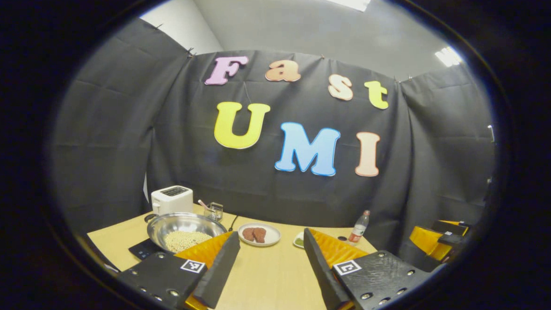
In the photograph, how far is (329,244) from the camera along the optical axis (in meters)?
0.10

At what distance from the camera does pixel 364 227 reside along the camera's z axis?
0.55 metres

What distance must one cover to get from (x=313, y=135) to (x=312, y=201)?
46.1 centimetres

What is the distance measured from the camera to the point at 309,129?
885 mm

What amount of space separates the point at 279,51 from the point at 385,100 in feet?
3.14

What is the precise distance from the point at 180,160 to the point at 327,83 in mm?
1185

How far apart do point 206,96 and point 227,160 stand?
0.54 meters

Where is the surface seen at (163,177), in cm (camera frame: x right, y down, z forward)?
(-81.7, 18.3, 85.6)

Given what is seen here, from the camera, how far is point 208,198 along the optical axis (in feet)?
2.85

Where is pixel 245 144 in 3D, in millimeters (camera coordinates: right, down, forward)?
(-178, -72, 880)

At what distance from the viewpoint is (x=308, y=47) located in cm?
96.7

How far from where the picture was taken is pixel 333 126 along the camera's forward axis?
0.88 m

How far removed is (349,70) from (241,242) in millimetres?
1449

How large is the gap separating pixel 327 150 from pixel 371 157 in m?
0.33

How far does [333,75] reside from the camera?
2.956 feet

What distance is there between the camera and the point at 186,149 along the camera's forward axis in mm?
879

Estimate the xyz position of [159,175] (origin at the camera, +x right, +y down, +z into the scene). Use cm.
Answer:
(-86.0, 16.5, 85.2)

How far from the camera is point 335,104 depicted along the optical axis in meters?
0.89
